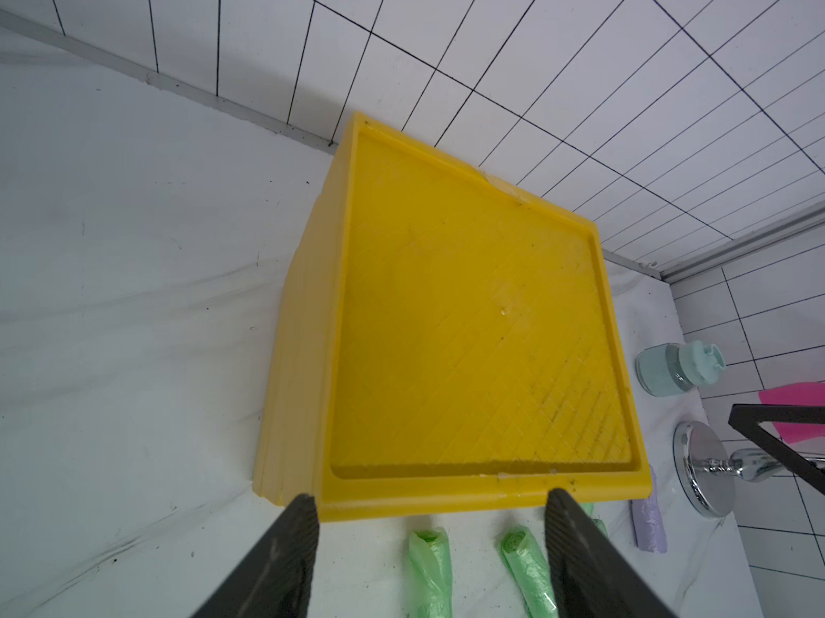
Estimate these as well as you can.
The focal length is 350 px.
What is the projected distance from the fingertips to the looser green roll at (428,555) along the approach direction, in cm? Still 12.8 cm.
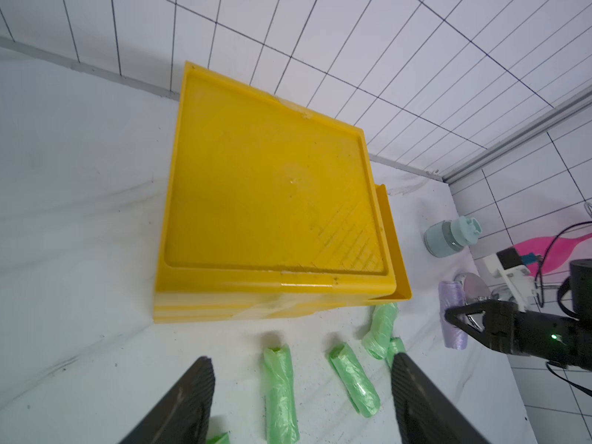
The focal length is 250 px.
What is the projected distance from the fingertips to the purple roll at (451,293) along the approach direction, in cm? Still 27.4 cm.
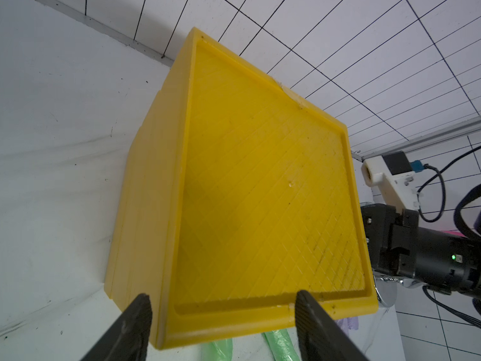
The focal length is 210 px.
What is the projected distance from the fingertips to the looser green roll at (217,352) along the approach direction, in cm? Still 9.9 cm.
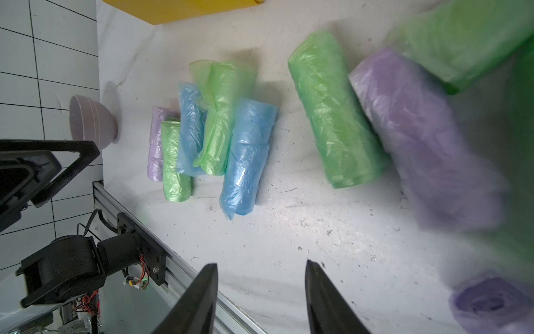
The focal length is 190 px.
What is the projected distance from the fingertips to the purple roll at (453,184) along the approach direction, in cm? Still 2.0 cm.
